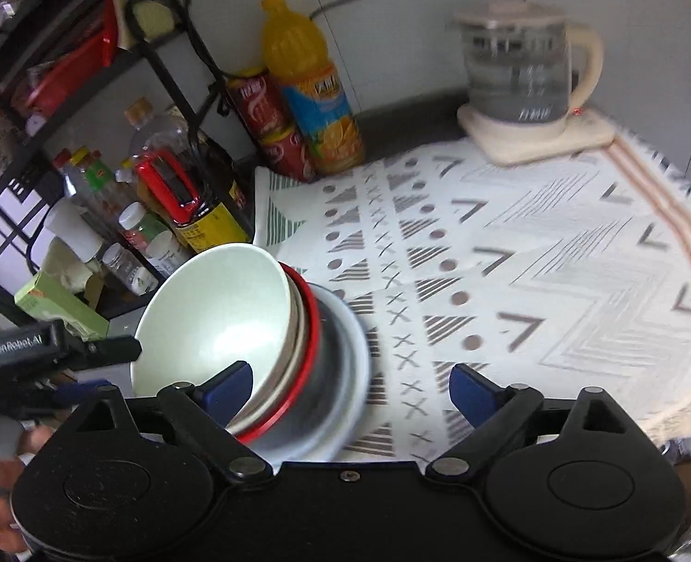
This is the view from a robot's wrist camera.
Depth of the surface at (354, 16) from the viewer? (in centimetres)
=> Approximately 38.1 centimeters.
In this picture, how far from the camera is the surface at (165, 307)? (in centimetres)
=> Approximately 26.8 centimeters.
What depth does the camera see the surface at (397, 376) at? (in centimetres)
=> Approximately 29.1 centimeters.
Estimate the distance that separates the surface at (465, 360) and the surface at (165, 307). (in centimetres)
=> Approximately 26.2 centimeters.
The surface at (380, 242) vs the surface at (465, 360): how much deeper into the scene is the first? (in centimetres)
=> Approximately 11.0 centimeters.
how far away is the surface at (483, 100) from the camera in this shot
(in centimetres)
=> Approximately 37.3 centimeters.
I'm wondering how far the surface at (380, 242) is from the surface at (164, 181). (in centimetres)
=> Approximately 25.8 centimeters.
Give me the depth of the surface at (164, 181). (in centimetres)
=> Approximately 34.2 centimeters.
